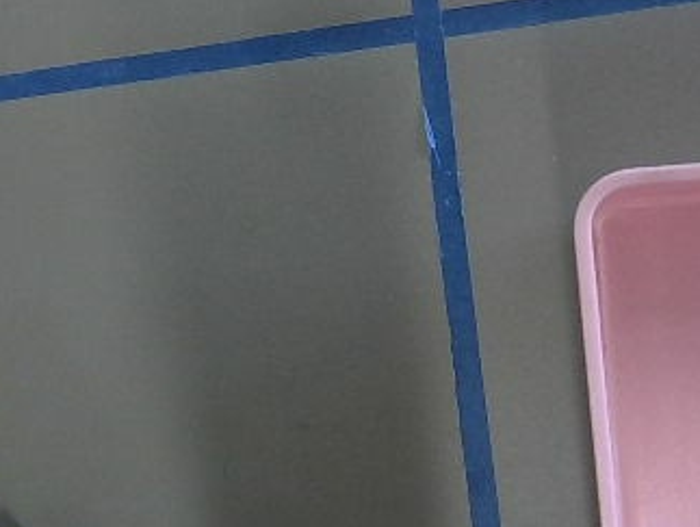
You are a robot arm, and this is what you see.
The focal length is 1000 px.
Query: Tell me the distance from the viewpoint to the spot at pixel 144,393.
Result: 15.3 inches
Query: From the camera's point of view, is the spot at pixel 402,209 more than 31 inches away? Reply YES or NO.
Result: NO
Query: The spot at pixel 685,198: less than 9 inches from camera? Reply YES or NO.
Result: NO
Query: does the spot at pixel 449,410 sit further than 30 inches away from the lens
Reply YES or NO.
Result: NO
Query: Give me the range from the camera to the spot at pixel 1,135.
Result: 15.4 inches
